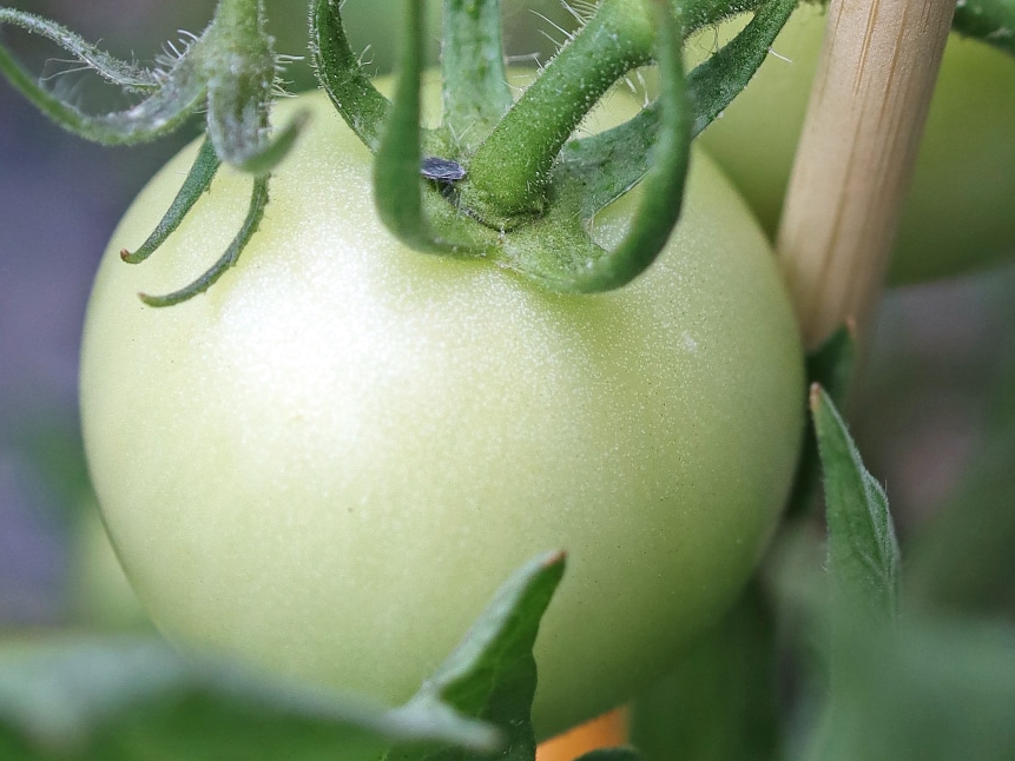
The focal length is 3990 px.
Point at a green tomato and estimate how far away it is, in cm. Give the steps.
Pixel: (435, 435)
Endpoints: (80, 411), (790, 458)
Apparent size = √((790 − 80)² + (458 − 411)²) = 712 px
Actual size ≈ 4.7 cm
Depth = focal length × actual size / apparent size = 3990 × 4.7 / 712 = 26.3 cm
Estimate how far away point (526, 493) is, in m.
0.264
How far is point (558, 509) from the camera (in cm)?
26.4
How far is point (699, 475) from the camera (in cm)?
26.9
